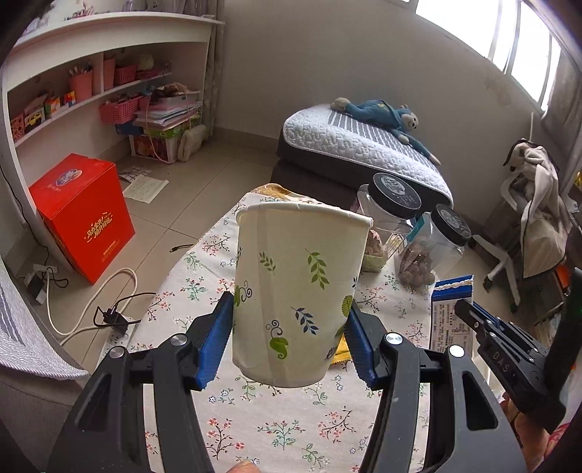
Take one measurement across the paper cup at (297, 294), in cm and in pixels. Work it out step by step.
True size ≈ 5.4 cm
Edges: (235, 279), (349, 308)
Size in pixels = √((349 - 235)² + (308 - 279)²) = 118 px
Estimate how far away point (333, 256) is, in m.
0.086
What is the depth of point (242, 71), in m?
0.917
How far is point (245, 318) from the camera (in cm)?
9.6
